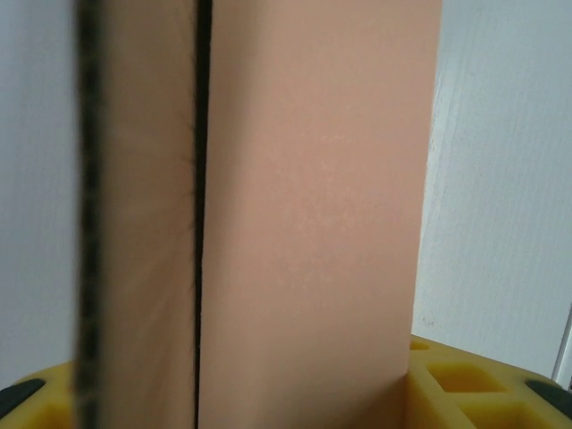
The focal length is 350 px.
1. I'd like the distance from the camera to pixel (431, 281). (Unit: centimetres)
Somewhere near 17.8 cm.
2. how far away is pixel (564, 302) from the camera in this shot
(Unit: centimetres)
It's about 19.3 cm away.
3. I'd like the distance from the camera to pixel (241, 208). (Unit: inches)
Somewhere near 2.4 in.
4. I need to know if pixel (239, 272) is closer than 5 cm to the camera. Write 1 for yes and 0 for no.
0
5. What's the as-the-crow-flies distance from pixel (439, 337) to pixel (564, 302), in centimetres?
Best guess: 7.7 cm.
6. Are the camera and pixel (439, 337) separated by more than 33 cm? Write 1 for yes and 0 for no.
0
